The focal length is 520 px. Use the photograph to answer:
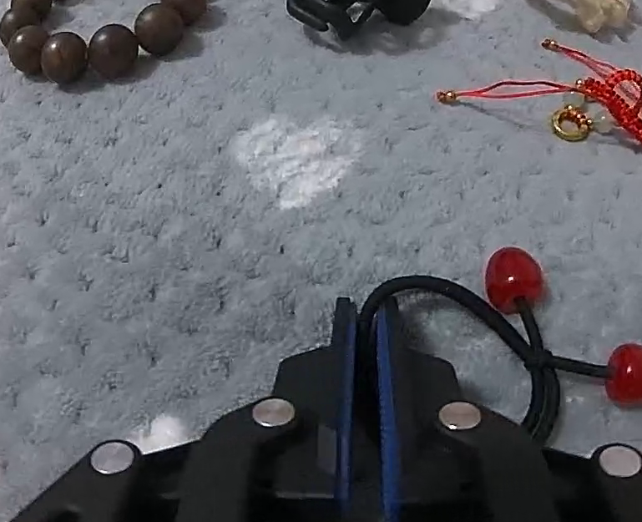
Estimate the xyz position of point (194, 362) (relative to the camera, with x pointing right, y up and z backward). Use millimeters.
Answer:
(-29, -24, -115)

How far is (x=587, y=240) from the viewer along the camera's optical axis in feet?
0.442

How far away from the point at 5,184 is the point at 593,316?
6.91 inches

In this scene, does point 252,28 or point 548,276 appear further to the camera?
point 252,28

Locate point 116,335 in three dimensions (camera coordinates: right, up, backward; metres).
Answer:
(-0.049, -0.019, -0.117)

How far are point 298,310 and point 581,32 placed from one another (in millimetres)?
173

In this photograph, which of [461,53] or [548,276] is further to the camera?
[461,53]

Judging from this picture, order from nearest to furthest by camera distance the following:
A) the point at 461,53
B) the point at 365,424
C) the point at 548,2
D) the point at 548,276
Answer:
the point at 365,424, the point at 548,276, the point at 461,53, the point at 548,2

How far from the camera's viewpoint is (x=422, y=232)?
0.451ft

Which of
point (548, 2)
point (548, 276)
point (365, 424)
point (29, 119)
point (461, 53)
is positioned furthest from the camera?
point (548, 2)

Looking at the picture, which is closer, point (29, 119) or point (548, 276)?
point (548, 276)

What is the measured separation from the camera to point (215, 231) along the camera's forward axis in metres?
0.136

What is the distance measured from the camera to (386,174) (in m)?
0.147

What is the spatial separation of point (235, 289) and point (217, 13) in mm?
123

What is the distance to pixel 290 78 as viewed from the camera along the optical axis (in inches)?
6.63

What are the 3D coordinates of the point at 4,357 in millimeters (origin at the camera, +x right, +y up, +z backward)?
(-79, -27, -111)

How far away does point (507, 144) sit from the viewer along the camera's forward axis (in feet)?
0.507

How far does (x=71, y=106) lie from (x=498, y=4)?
0.587ft

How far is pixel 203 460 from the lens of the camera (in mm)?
71

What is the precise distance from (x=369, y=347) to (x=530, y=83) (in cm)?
12.0

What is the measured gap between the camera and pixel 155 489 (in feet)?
0.239

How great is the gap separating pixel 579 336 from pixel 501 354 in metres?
0.022

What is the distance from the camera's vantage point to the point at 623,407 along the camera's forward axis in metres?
0.107
